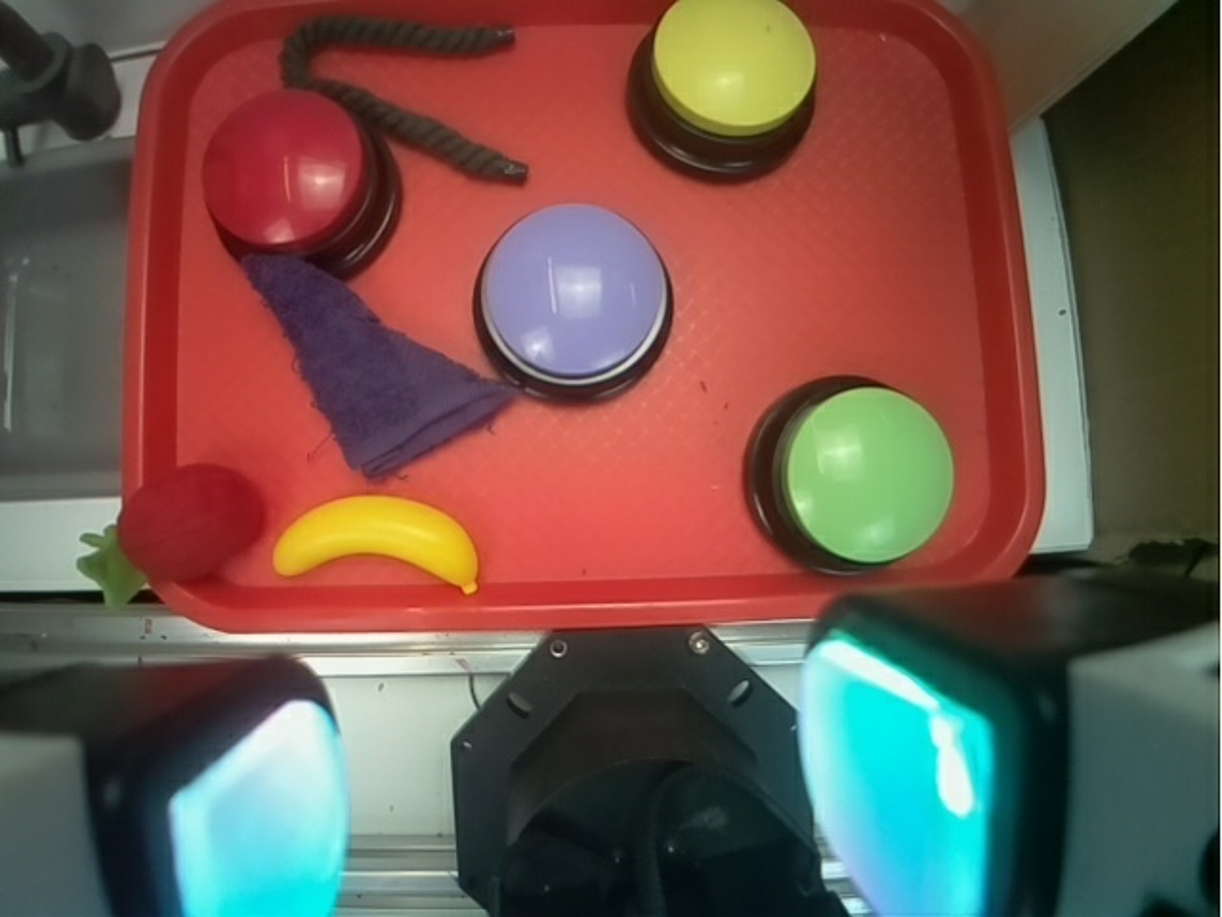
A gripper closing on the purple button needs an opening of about 7.9 cm.
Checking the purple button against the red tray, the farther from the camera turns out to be the red tray.
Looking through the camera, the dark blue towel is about 26.7 cm away.
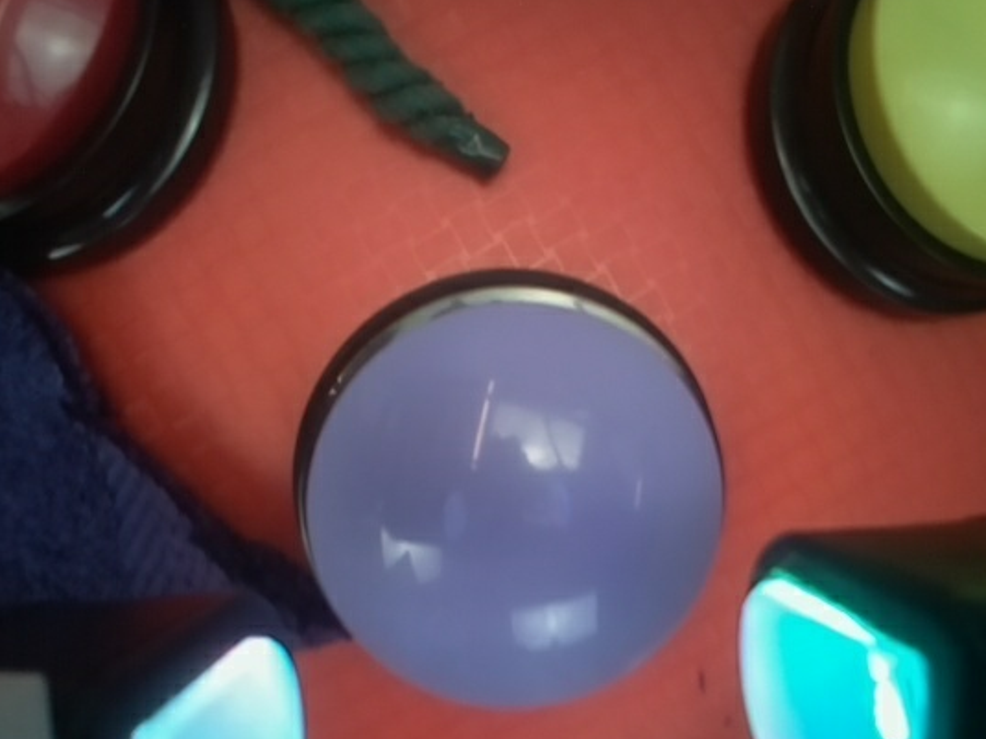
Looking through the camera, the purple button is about 9.9 cm away.
